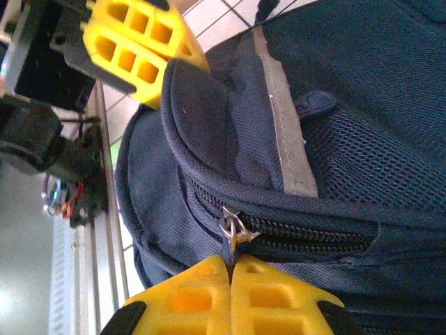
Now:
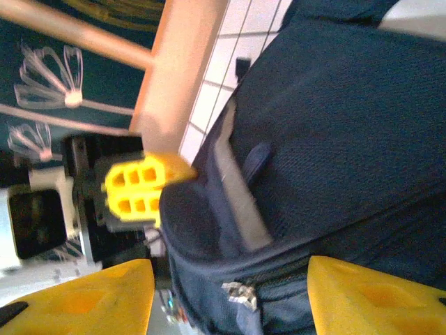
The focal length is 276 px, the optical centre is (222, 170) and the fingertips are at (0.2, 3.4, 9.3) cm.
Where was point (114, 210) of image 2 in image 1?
[88, 44]
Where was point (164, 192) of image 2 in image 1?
[174, 65]
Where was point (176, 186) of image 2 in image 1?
[191, 68]
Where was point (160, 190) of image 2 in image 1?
[165, 59]
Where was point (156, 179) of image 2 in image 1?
[167, 44]
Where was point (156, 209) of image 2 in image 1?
[143, 78]
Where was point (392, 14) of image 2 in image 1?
out of view
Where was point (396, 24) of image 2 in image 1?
out of view
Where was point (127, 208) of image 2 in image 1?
[107, 53]
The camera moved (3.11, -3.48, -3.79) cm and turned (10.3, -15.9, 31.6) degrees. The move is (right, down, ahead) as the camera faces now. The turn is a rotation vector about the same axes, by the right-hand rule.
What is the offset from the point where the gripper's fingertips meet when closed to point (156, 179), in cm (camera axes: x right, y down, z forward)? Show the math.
Match in image 1: (167, 44)
Lens distortion: small
Without the rotation = (167, 44) rotated by (-10.3, 15.9, -31.6) degrees = (202, 124)
Parallax in y = 124 - 179 = -55 px
Pixels from centre = 124 - 170 = -46 px
Depth = (focal length * move down - pixels from centre * move ahead) / parallax = (276 * (-3.48) - (-46) * (-3.79)) / (-55) = (-960.48 - 174.34) / (-55) = -1134.82 / (-55) = 20.6 cm
Right of the camera = (x - centre x) * depth / focal length = (156 - 222) * 20.6 / 276 = -4.9 cm
Down from the camera = (y - centre y) * depth / focal length = (179 - 170) * 20.6 / 276 = 0.7 cm
Offset = (right, down, depth) - fingertips = (-4.9, 0.7, 20.6) - (0.2, 3.4, 9.3) = (-5.1, -2.7, 11.3) cm
Would the fingertips close on that exact spot? no
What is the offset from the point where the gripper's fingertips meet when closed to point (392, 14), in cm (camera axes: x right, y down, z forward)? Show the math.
Match in image 1: out of view, so can't triangulate
Depth by eye ≈ 16.2 cm
Right of the camera ≈ 10.1 cm
Down from the camera ≈ -9.3 cm
Offset = (right, down, depth) - fingertips = (10.1, -9.3, 16.2) - (0.2, 3.4, 9.3) = (9.9, -12.7, 6.9) cm
Would the fingertips close on that exact spot? no
